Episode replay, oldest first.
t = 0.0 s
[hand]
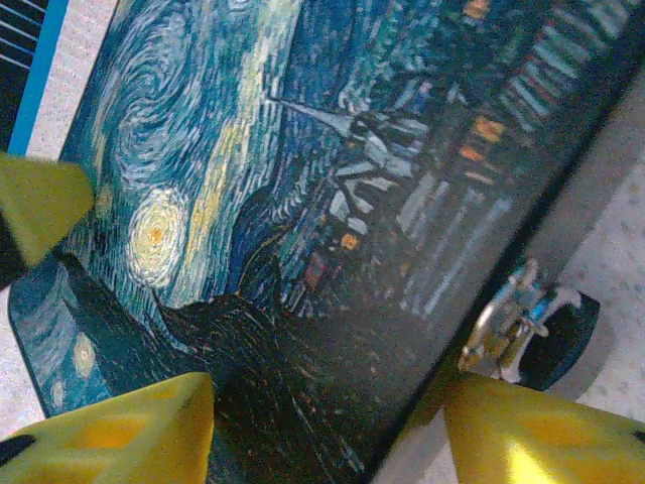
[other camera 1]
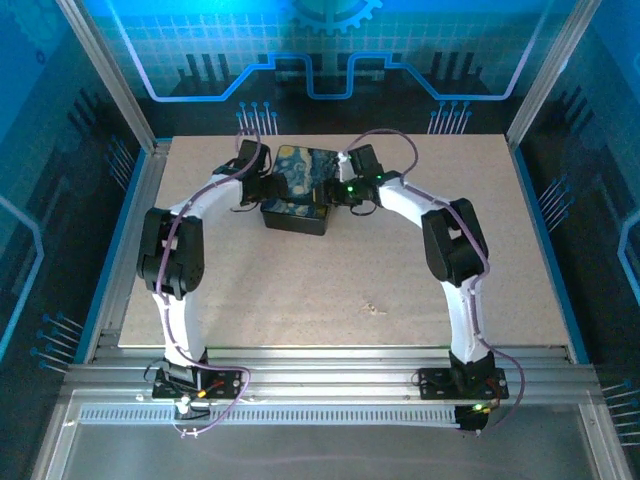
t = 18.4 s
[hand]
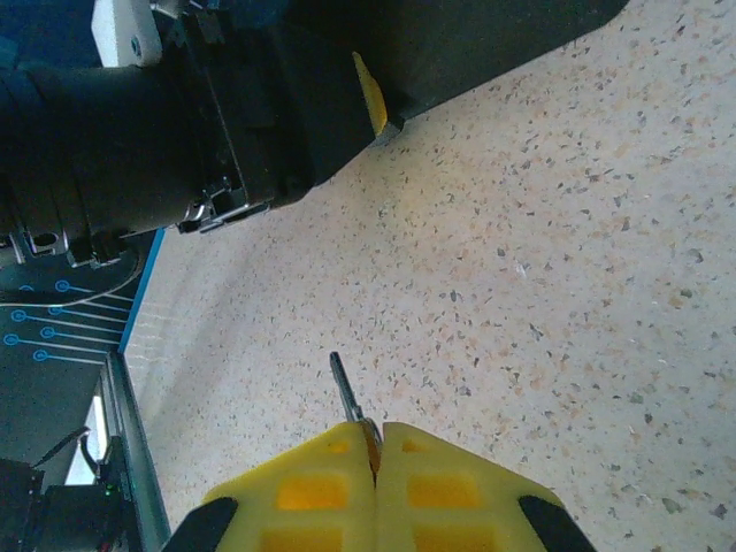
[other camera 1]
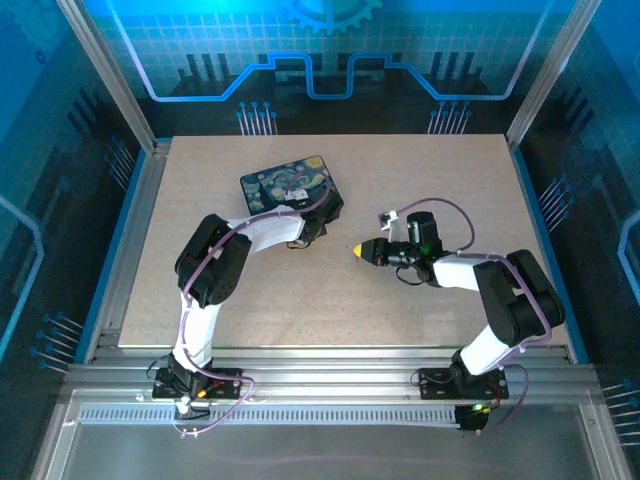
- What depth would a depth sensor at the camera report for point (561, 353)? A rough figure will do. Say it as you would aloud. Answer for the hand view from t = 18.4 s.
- Fourteen centimetres.
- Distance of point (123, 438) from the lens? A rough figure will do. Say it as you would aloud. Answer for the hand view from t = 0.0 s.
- Seven centimetres.
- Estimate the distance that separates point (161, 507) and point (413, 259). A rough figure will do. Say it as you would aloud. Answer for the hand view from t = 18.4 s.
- Thirty-three centimetres.
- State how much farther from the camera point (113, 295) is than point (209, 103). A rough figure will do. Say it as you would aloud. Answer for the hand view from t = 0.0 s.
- Two centimetres.
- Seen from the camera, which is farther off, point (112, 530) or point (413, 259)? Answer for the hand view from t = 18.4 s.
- Point (112, 530).
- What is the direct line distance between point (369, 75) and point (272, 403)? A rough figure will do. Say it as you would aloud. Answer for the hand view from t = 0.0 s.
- Seven centimetres.
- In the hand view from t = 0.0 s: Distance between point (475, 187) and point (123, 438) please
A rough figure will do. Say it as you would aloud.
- Eight centimetres.
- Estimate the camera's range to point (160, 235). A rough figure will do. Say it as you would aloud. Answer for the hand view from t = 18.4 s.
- Sixty-eight centimetres.
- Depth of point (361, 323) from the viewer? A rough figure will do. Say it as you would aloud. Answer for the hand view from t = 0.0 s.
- Seven centimetres.
